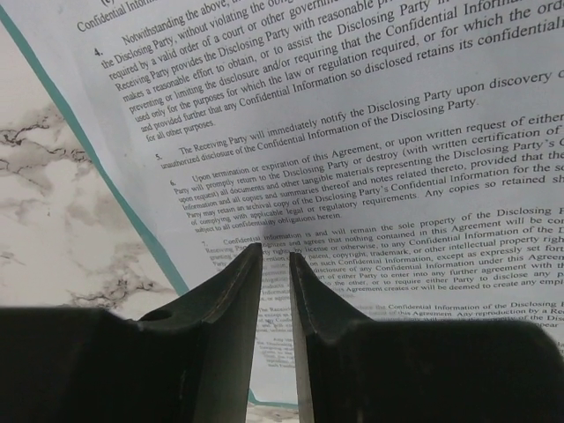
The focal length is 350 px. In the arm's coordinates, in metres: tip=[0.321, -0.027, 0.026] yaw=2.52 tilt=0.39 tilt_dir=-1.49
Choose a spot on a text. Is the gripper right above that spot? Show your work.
Text: at (377, 121)
Spot straight below the gripper: (269, 259)
Offset right in the image ≈ 0.037 m
Offset up in the image ≈ 0.061 m
Image right, in the arm's axes = (cos(yaw), sin(yaw)) = (cos(2.52), sin(2.52)) = (-0.813, 0.582)
Image up, in the arm's axes = (-sin(yaw), cos(yaw)) = (-0.582, -0.813)
Move = offset right * image right + offset up * image up = 0.037 * (-0.813, 0.582) + 0.061 * (-0.582, -0.813) = (-0.066, -0.028) m
New position = tip + move = (0.321, -0.027) + (-0.066, -0.028) = (0.255, -0.055) m
Distance to move = sqrt((-0.066)^2 + (-0.028)^2) = 0.072 m
Lined up (within 0.02 m)? 0.072 >= 0.02, so no
